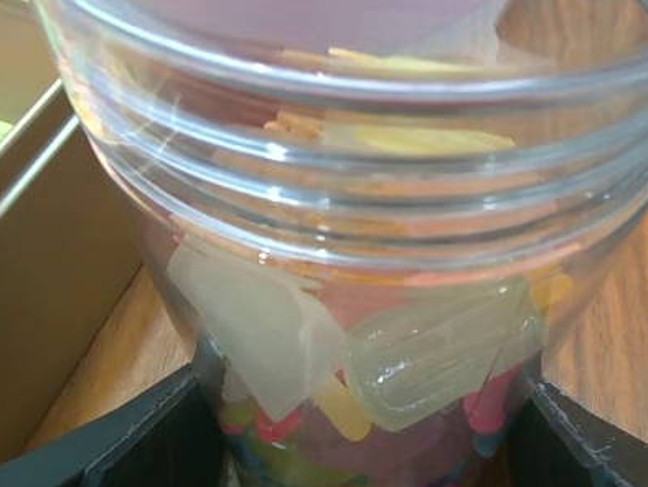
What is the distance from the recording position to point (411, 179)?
54 mm

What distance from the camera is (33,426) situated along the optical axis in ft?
0.498

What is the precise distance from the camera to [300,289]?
67mm

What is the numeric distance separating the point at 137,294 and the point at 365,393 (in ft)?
0.344

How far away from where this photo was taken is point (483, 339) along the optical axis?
3.02 inches

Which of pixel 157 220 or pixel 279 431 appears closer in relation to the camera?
pixel 157 220

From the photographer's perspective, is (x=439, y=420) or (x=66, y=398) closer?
(x=439, y=420)

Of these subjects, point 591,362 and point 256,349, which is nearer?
point 256,349

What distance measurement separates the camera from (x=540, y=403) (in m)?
0.111

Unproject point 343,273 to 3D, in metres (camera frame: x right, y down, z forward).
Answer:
(0.002, 0.003, 0.064)

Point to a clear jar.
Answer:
(375,116)

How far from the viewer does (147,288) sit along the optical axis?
0.173 meters

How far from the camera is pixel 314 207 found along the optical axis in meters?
0.058

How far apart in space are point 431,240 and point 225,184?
20mm

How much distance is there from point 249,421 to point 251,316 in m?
0.033

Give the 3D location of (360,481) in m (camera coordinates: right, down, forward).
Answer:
(0.006, 0.039, 0.103)

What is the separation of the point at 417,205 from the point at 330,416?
0.134 ft

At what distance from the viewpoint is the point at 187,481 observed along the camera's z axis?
0.385 ft
